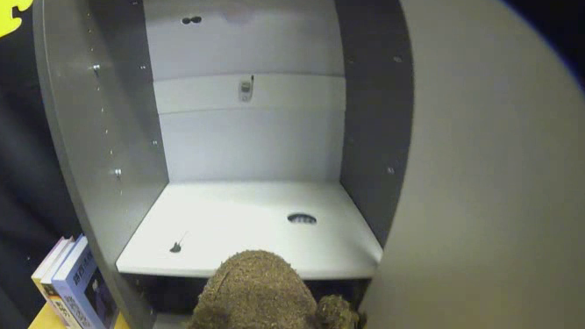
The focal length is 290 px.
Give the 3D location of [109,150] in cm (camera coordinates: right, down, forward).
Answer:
(-20.9, -3.0, 29.0)

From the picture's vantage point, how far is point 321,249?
336mm

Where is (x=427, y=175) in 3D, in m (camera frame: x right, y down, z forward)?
(0.117, 0.002, 0.230)

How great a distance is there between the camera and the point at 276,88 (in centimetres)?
49.7

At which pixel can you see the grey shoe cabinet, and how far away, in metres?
(95, 126), 0.258 metres

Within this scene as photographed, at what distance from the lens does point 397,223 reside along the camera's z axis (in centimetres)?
27.4

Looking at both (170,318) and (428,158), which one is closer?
(428,158)

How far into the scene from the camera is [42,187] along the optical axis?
558 millimetres

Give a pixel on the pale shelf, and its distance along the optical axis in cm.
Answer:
(243, 227), 37.5 cm

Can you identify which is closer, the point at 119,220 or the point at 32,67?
the point at 119,220

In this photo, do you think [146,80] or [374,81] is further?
[146,80]

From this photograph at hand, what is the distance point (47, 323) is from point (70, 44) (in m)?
0.70

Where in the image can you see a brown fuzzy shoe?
[265,320]

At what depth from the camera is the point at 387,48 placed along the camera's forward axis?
29.4 cm

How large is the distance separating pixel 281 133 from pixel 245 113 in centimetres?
7.7

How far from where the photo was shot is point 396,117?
0.30m

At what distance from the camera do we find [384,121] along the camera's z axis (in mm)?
340

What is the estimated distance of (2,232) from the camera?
0.51 m

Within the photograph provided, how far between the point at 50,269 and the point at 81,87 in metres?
0.38

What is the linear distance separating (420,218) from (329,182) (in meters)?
0.31
